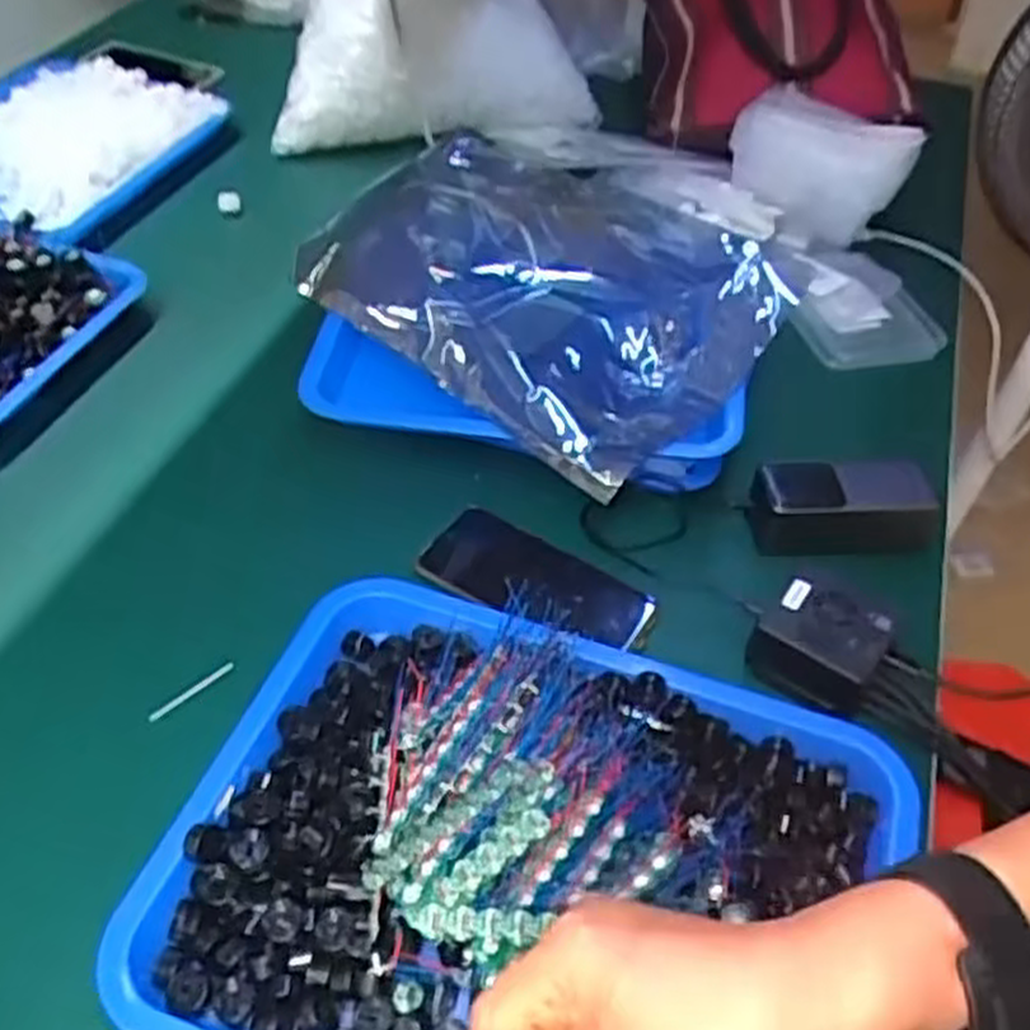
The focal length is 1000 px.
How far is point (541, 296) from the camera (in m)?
0.717
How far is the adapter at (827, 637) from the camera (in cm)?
66.2
